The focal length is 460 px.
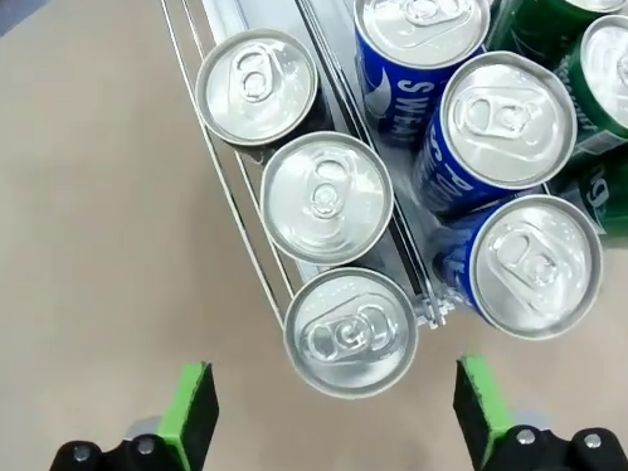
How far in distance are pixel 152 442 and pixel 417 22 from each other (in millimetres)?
161

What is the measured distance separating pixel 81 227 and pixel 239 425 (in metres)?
0.192

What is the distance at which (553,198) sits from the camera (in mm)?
143

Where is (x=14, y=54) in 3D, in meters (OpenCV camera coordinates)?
(-0.288, -0.169, 0.341)

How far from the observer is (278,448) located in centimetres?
30.2

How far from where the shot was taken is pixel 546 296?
0.479 feet

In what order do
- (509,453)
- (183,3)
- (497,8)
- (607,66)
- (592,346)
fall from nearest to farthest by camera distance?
(509,453) → (607,66) → (497,8) → (592,346) → (183,3)

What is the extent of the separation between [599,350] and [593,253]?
7.15 inches

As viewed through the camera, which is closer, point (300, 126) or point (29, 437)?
point (300, 126)

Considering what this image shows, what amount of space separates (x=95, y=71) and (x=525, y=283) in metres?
0.346

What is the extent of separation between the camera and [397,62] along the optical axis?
0.504 ft

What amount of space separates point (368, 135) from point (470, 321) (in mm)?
140

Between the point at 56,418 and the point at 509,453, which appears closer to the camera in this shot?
the point at 509,453

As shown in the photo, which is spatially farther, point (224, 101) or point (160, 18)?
point (160, 18)

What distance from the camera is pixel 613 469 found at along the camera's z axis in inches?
3.03

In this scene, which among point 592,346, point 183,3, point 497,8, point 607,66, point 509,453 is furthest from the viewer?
point 183,3

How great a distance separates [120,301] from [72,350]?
0.067 metres

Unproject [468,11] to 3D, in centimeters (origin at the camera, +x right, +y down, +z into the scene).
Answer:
(5.8, -8.5, 15.1)

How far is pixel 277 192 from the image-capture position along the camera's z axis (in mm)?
177

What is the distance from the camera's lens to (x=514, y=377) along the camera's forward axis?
28.1 centimetres

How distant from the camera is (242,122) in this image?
17.9 centimetres

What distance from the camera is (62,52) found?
0.332m

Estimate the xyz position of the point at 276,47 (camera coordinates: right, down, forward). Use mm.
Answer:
(-16, -79, 179)
